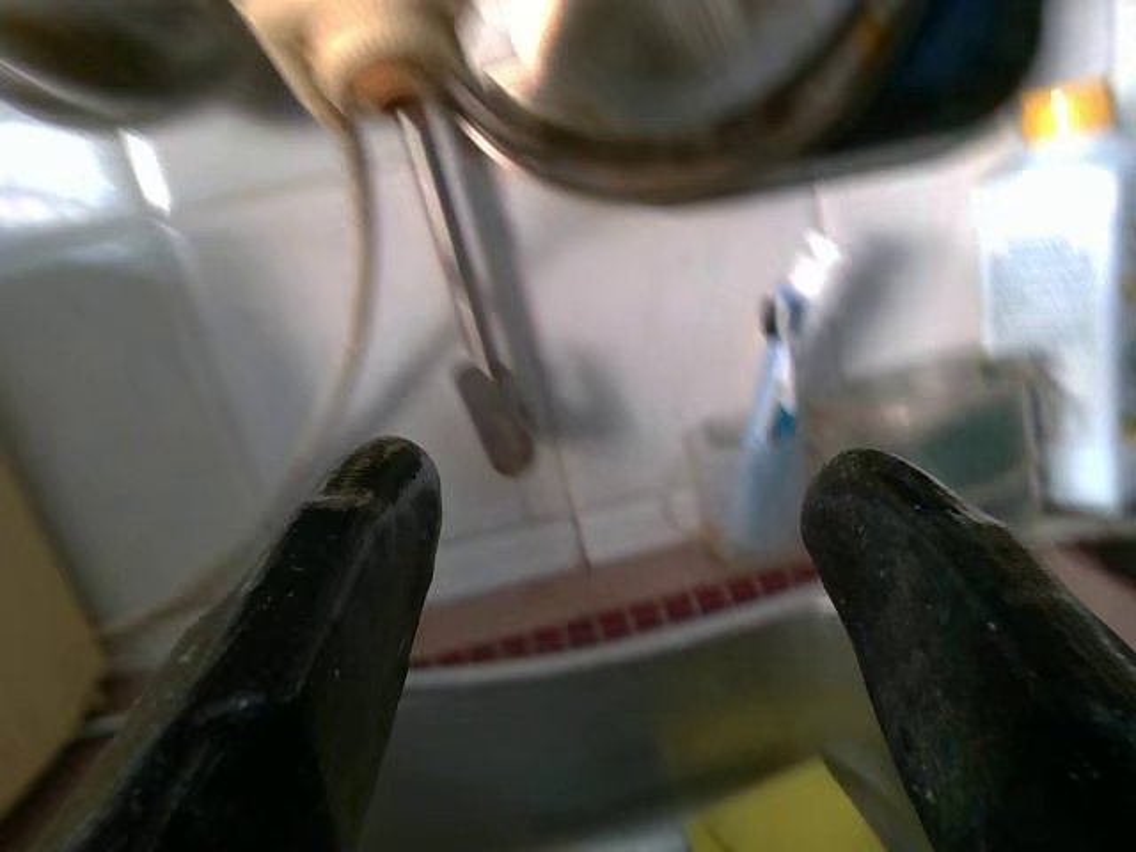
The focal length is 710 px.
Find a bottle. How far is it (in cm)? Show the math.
Pixel: (1051, 212)
Endpoints: (1054, 89), (1054, 504)
Size in pixels = 504 - 89 = 415 px
Physical size ≈ 22.7 cm
Depth = focal length * physical size / size in pixels = 710 * 22.7 / 415 = 38.8 cm
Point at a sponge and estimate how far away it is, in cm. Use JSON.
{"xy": [799, 812], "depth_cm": 40.4}
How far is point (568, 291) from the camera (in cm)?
43.6
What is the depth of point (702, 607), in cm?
40.7
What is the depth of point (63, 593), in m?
0.42
